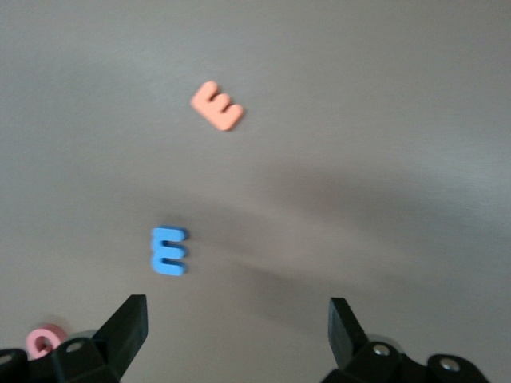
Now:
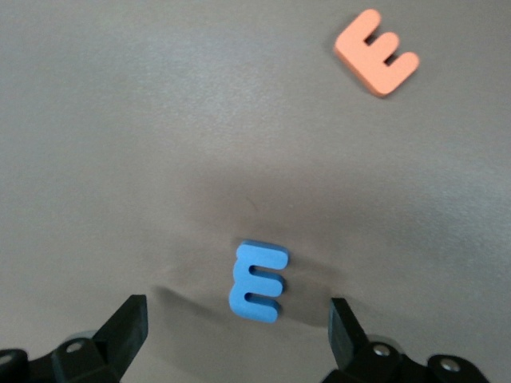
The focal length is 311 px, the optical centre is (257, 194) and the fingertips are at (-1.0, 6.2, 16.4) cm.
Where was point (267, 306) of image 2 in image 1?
[175, 265]
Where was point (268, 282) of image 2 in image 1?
[175, 250]
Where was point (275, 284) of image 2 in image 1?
[179, 251]
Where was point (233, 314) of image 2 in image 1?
[154, 272]
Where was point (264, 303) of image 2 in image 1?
[174, 264]
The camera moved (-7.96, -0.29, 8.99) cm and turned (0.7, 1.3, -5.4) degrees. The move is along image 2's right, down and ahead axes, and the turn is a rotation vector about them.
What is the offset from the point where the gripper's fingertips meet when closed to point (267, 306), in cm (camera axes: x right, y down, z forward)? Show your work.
Same point in image 1: (175, 265)
Lens distortion: small
Without the rotation = (175, 265) rotated by (-0.7, -1.3, 5.4) degrees = (161, 261)
Parallax in x = 161 - 267 = -106 px
Pixels from centre = 161 - 257 = -96 px
Depth = (focal length · move right - pixels from centre · move ahead) / parallax = (311 · (-7.96) - (-96) · 8.99) / (-106) = (-2475.56 - (-863.04)) / (-106) = -1612.52 / (-106) = 15.2 cm
Right of the camera = (x - centre x) · depth / focal length = (267 - 257) · 15.2 / 311 = 0.5 cm
Down from the camera = (y - centre y) · depth / focal length = (306 - 194) · 15.2 / 311 = 5.5 cm
Offset = (right, down, depth) - fingertips = (0.5, 5.5, 15.2) - (-1.0, 6.2, 16.4) = (1.5, -0.7, -1.2) cm
Would closing now pinch that exact spot? yes
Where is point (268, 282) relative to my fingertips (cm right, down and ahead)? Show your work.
Same point in image 1: (175, 250)
Lens distortion: small
Without the rotation = (175, 250) rotated by (-0.7, -1.3, 5.4) degrees = (162, 246)
Parallax in x = 162 - 268 = -106 px
Pixels from centre = 162 - 257 = -95 px
Depth = (focal length · move right - pixels from centre · move ahead) / parallax = (311 · (-7.96) - (-95) · 8.99) / (-106) = (-2475.56 - (-854.05)) / (-106) = -1621.51 / (-106) = 15.3 cm
Right of the camera = (x - centre x) · depth / focal length = (268 - 257) · 15.3 / 311 = 0.5 cm
Down from the camera = (y - centre y) · depth / focal length = (282 - 194) · 15.3 / 311 = 4.3 cm
Offset = (right, down, depth) - fingertips = (0.5, 4.3, 15.3) - (-1.0, 6.2, 16.4) = (1.5, -1.9, -1.1) cm
Would closing now pinch that exact spot? no
